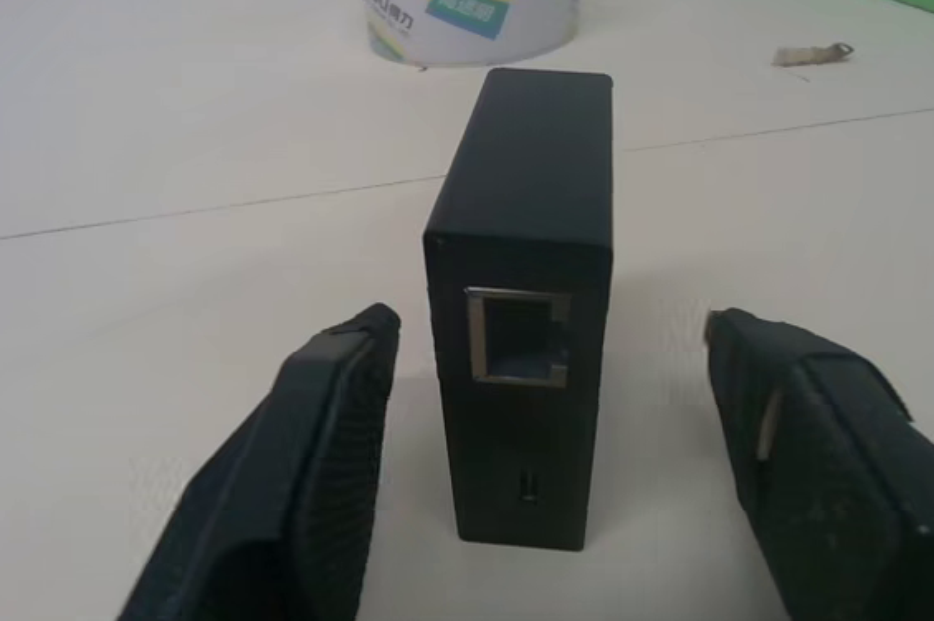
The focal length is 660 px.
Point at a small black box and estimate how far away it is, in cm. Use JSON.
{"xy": [519, 232], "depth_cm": 7.4}
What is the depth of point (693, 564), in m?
0.10
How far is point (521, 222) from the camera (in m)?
0.08
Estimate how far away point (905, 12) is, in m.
0.30
